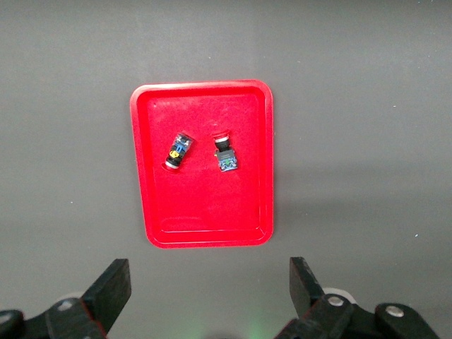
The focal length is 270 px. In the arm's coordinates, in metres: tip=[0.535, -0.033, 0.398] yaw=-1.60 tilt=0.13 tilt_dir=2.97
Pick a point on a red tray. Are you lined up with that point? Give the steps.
Red tray: pixel (198, 205)
Where the gripper would land: (226, 163)
Gap right in the picture: about -0.061 m
Gap up in the picture: about -0.095 m
Picture right, in the arm's axes = (cos(yaw), sin(yaw)) = (cos(-1.60), sin(-1.60)) = (-0.029, -1.000)
Picture up, in the arm's axes = (-sin(yaw), cos(yaw)) = (1.000, -0.029)
Move = gap right * picture right + gap up * picture up = -0.061 * (-0.029, -1.000) + (-0.095) * (1.000, -0.029) = (-0.093, 0.064) m
New position = tip + move = (0.535, -0.033) + (-0.093, 0.064) = (0.442, 0.031) m
Length of the move = sqrt((-0.093)^2 + 0.064^2) = 0.113 m
Lined up (within 0.02 m)? 0.113 >= 0.02, so no
